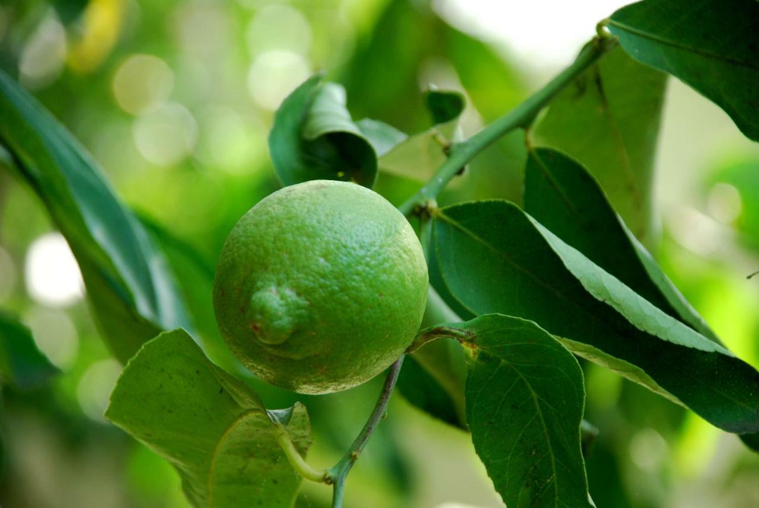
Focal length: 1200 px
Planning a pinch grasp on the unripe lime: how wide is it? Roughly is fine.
45 mm
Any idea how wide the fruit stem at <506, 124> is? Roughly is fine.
5 mm
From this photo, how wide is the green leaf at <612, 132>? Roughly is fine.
36 mm
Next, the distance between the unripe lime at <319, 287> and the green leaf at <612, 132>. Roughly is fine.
132 mm
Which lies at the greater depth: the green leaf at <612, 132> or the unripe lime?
The green leaf
